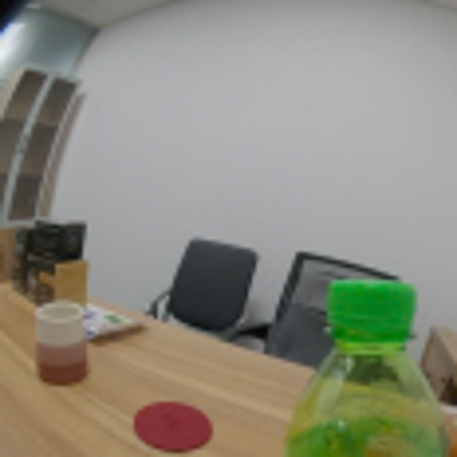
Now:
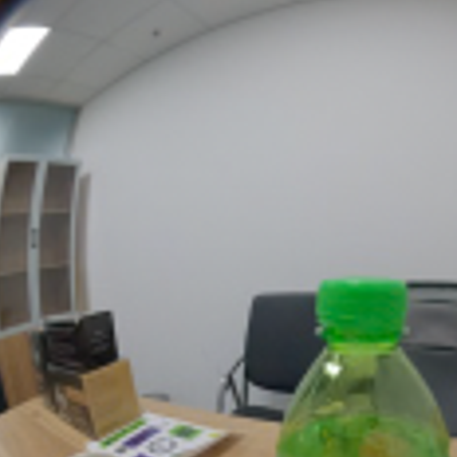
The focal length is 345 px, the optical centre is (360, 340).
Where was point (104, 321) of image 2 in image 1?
[78, 230]
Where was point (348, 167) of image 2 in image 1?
[304, 146]
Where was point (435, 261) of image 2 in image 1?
[354, 246]
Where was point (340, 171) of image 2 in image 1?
[296, 148]
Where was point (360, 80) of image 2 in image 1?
[342, 73]
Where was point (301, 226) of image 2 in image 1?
[248, 187]
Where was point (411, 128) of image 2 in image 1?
[370, 126]
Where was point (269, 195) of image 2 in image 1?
[230, 153]
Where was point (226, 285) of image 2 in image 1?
[171, 224]
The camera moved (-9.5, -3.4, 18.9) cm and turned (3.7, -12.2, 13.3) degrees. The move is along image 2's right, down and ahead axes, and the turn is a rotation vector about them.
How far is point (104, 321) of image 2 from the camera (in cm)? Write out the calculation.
Same point in image 1: (78, 230)
Lens distortion: too large to triangulate
Estimated depth ≈ 36.6 cm
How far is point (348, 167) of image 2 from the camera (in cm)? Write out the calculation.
Same point in image 1: (304, 146)
Lens distortion: too large to triangulate
Estimated depth ≈ 135.3 cm
